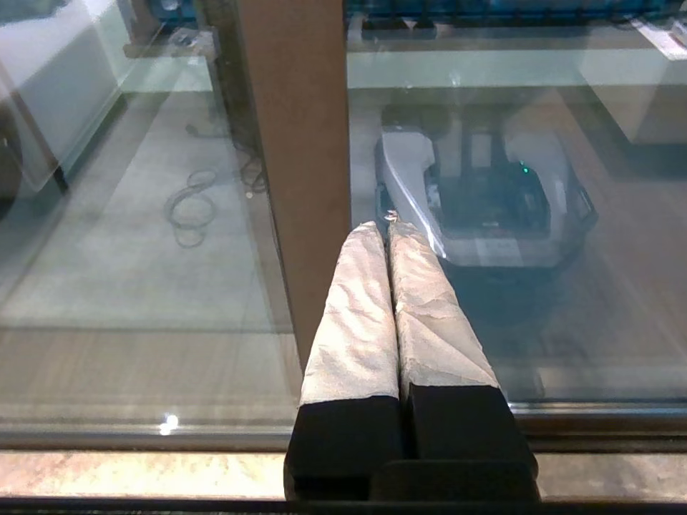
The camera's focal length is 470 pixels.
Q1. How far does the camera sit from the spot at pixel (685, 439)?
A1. 65.5 centimetres

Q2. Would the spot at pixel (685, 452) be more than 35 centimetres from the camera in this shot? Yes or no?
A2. Yes

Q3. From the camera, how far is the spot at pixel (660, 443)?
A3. 65.6 centimetres

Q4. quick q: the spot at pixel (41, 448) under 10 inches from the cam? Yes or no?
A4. No

